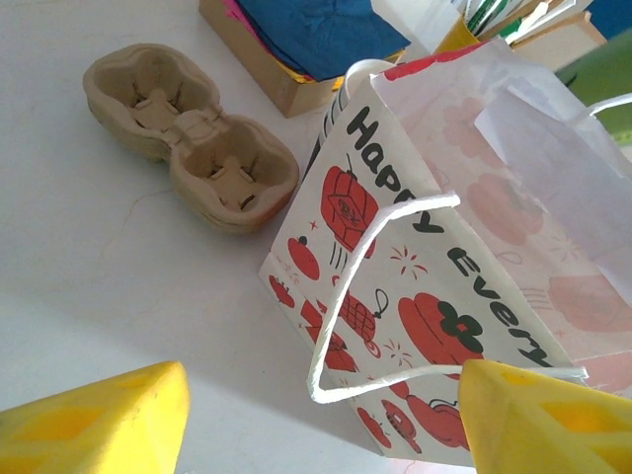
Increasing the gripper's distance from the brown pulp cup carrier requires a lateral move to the right.
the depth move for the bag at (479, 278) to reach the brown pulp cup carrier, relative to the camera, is farther
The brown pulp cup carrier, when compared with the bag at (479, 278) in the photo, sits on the left.
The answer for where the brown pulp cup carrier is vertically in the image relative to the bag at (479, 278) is up.
